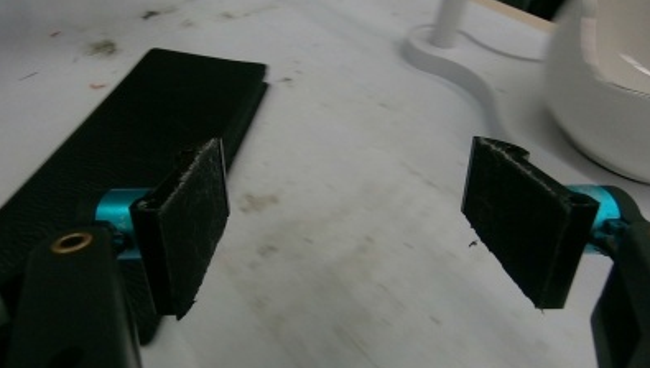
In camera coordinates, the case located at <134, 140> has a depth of 21.2 cm.
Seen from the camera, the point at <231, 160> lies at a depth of 21.3 cm.
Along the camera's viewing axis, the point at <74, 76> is 26.2 cm out.
